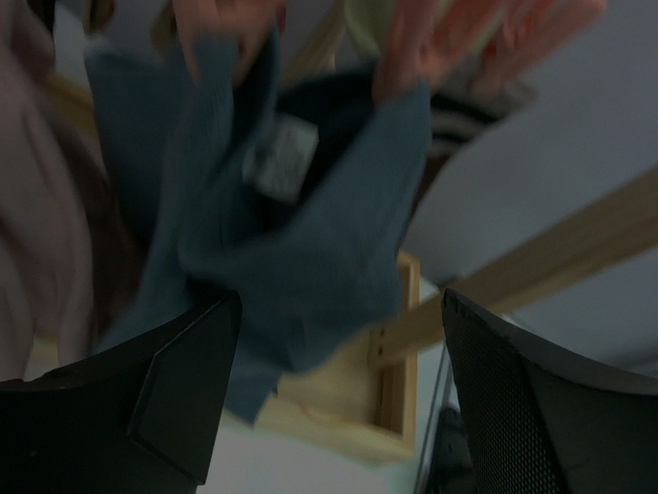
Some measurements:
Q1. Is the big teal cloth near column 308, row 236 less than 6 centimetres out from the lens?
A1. Nope.

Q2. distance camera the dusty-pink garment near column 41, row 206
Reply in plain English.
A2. It's roughly 14.8 centimetres from the lens.

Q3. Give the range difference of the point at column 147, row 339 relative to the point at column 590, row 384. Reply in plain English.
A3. Depth difference is 3.3 centimetres.

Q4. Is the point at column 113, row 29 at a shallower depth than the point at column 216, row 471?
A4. Nope.

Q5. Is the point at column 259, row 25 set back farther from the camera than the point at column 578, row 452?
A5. Yep.

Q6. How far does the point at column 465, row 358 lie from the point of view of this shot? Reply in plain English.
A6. 12.0 centimetres.

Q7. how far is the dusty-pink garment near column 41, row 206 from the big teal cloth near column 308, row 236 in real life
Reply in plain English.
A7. Straight line: 10.8 centimetres.

